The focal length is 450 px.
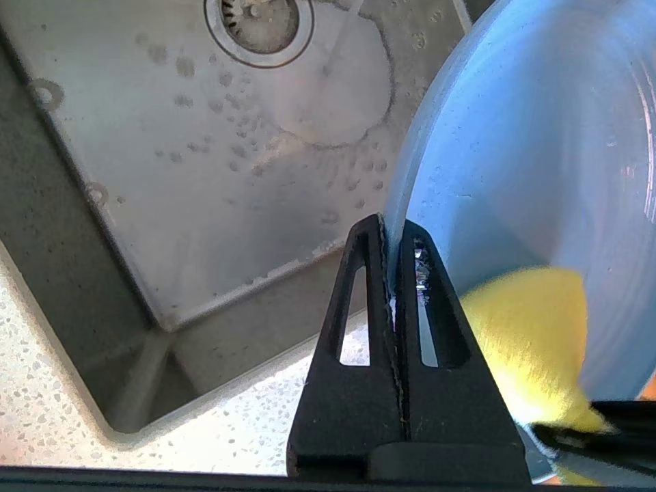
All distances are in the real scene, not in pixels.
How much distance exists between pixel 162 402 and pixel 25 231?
144mm

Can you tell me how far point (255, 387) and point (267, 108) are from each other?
1.038 ft

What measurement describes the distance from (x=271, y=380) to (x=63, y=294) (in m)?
0.156

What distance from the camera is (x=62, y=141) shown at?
431mm

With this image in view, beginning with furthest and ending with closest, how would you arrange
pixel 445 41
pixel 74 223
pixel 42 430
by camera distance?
pixel 445 41 → pixel 74 223 → pixel 42 430

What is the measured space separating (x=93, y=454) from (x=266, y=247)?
266 millimetres

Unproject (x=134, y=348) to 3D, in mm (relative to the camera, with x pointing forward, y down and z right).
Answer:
(378, 87, -163)

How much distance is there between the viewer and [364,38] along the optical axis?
518 mm

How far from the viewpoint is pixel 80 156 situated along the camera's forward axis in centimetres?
43.6

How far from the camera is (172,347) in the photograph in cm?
41.2

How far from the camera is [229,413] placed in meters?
0.280

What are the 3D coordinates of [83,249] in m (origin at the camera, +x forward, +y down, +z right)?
(0.385, 0.003, -0.210)

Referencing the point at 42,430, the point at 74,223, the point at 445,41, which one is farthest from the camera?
the point at 445,41

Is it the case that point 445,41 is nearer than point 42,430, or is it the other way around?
point 42,430

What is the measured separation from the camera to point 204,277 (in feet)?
1.536

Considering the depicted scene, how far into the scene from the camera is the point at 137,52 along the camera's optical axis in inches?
17.77

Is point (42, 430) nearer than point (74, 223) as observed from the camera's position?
Yes

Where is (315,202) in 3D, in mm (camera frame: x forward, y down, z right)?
(503, -49, -14)

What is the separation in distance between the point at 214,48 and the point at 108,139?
144 millimetres

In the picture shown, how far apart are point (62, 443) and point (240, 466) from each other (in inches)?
4.10

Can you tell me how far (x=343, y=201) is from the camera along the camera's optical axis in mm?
512

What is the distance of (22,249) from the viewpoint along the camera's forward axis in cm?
28.1
